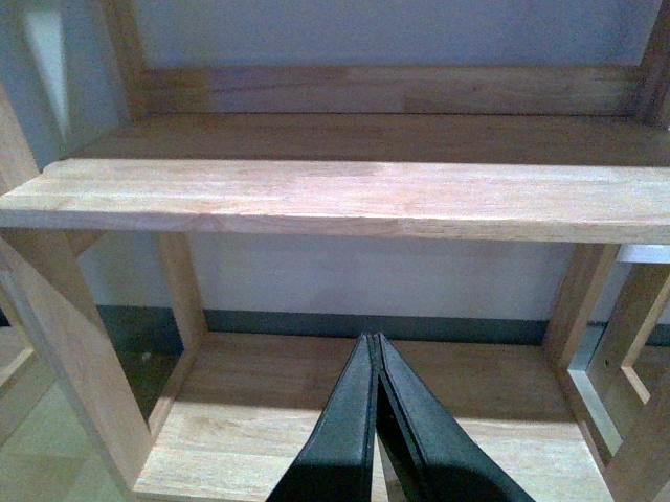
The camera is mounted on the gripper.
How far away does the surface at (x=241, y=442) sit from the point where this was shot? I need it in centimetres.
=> 59.5 centimetres
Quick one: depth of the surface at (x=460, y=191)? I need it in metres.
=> 0.324 metres
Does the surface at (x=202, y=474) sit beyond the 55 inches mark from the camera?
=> No
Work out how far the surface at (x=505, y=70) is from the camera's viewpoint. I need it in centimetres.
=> 48.7 centimetres
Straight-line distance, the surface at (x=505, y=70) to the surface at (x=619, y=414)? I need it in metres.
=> 0.552 metres
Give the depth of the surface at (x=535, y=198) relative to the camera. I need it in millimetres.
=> 314 millimetres
